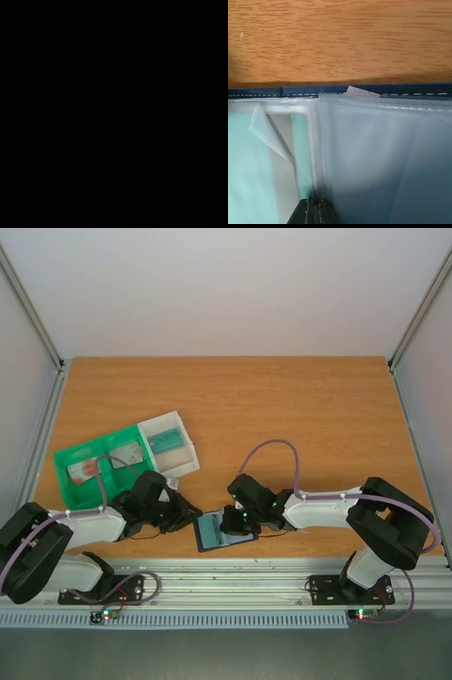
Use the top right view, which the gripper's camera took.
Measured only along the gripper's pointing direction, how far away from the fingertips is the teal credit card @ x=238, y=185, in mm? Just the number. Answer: 18
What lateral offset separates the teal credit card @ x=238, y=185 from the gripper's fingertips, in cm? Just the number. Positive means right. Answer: -3.8
